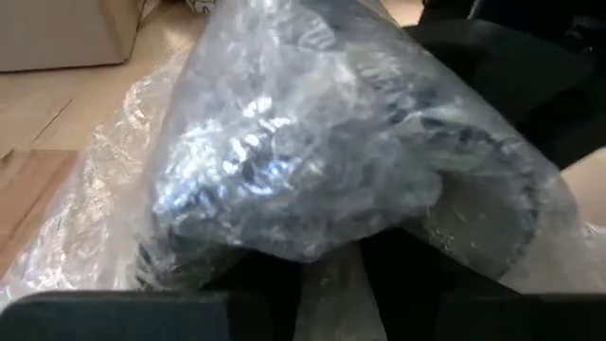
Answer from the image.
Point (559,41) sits 8.5 cm from the camera.
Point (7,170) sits 14.5 cm from the camera.
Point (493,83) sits 9.2 cm from the camera.
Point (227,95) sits 7.1 cm from the camera.
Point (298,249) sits 6.7 cm from the camera.
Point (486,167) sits 6.5 cm from the camera.
